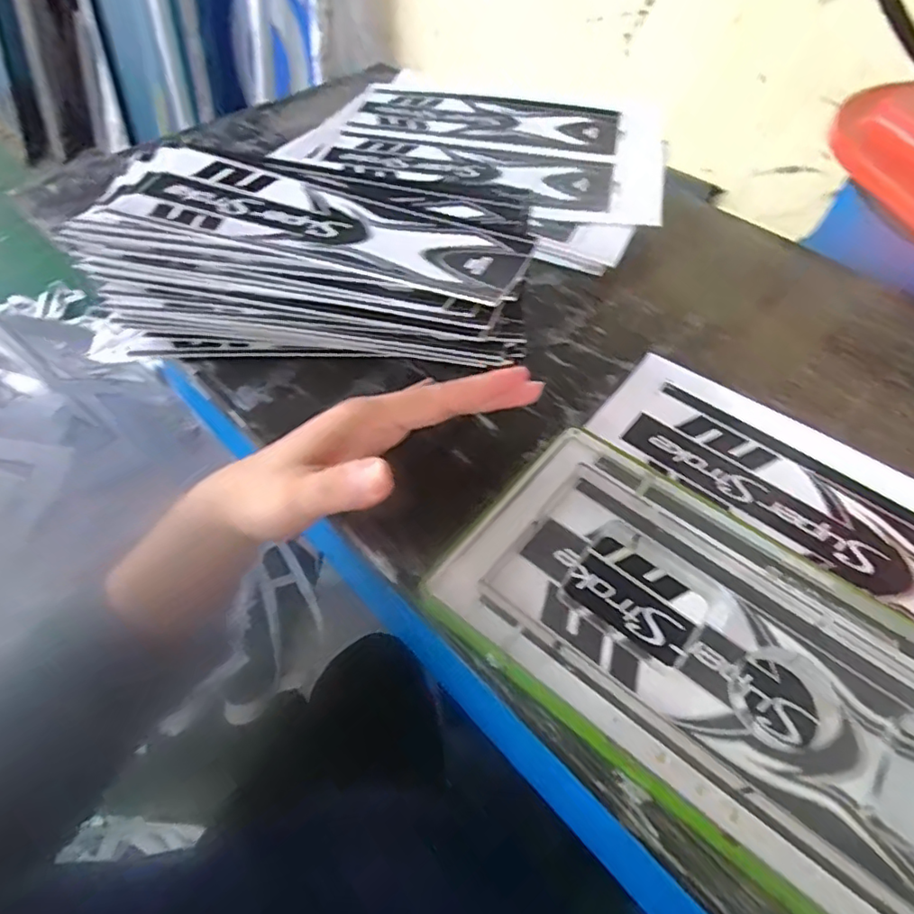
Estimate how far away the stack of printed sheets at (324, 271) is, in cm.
38.3
